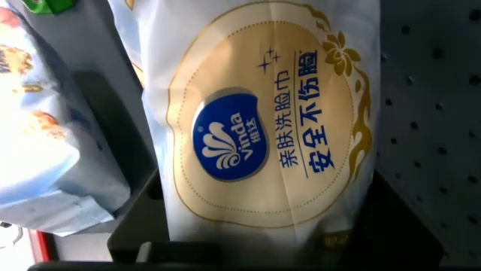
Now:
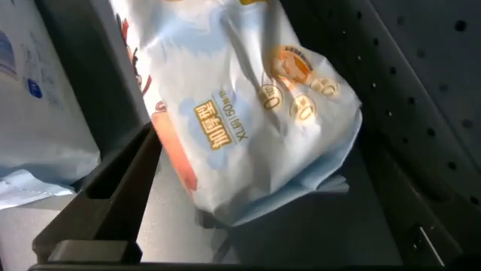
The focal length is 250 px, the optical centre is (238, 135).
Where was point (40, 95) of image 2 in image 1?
[100, 150]
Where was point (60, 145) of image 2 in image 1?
[110, 180]
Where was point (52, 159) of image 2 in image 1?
[106, 189]
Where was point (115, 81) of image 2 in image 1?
[136, 141]
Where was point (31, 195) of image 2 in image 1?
[88, 220]
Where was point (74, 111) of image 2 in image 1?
[113, 161]
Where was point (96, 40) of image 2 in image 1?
[121, 117]
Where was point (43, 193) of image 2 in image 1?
[95, 219]
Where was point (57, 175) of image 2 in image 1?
[105, 204]
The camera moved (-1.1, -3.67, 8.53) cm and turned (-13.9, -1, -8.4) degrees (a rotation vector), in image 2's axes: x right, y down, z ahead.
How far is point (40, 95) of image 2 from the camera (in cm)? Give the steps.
Match in image 1: (100, 150)
Lens distortion: small
With the camera's turn undone = (100, 150) rotated by (13.9, 1, 8.4) degrees = (106, 69)
Disparity in x = 106 - 40 = 66 px
Pixels from centre = 106 - 238 = -132 px
Depth = (focal length * move right - pixels from centre * move ahead) / disparity = (250 * (-1.1) - (-132) * 8.53) / 66 = (-275 - (-1125.96)) / 66 = 850.96 / 66 = 12.9 cm
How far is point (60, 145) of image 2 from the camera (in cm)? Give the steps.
Match in image 1: (110, 180)
Lens distortion: small
With the camera's turn undone = (110, 180) rotated by (13.9, 1, 8.4) degrees = (115, 100)
Disparity in x = 115 - 60 = 55 px
Pixels from centre = 115 - 238 = -123 px
Depth = (focal length * move right - pixels from centre * move ahead) / disparity = (250 * (-1.1) - (-123) * 8.53) / 55 = (-275 - (-1049.19)) / 55 = 774.19 / 55 = 14.1 cm
